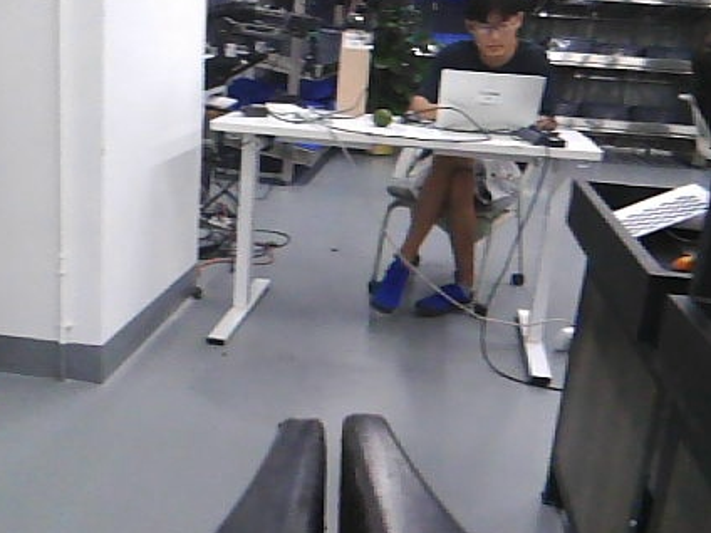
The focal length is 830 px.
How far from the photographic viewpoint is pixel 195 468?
1989 millimetres

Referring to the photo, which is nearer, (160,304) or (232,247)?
(160,304)

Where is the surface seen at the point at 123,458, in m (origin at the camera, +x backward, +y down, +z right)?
(-2.001, 0.468, -0.566)

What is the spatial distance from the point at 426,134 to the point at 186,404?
1111 mm

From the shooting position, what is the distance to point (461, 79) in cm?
273.6

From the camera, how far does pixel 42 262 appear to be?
2.329 metres

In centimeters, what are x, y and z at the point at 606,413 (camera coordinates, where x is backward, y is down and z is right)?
(-153.2, 26.8, 45.4)

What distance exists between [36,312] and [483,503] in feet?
4.464

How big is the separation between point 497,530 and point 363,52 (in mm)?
1772

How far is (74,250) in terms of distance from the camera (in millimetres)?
2317

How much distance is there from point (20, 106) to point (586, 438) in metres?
1.652

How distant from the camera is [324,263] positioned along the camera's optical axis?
3.762m

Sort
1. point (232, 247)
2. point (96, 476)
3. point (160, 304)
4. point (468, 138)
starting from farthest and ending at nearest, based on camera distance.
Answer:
1. point (232, 247)
2. point (160, 304)
3. point (468, 138)
4. point (96, 476)

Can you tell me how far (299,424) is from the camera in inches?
4.55

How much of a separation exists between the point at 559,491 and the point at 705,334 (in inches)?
44.12

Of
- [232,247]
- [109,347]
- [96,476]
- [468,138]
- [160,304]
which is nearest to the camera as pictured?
[96,476]

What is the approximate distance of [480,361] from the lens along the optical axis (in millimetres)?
2809

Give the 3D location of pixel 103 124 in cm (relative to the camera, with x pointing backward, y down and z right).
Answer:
(-221.6, -38.2, -68.0)

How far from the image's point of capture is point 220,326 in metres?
2.856

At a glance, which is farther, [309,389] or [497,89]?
[497,89]

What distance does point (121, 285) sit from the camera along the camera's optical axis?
2.489 metres

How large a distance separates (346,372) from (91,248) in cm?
86.9

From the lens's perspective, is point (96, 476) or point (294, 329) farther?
point (294, 329)
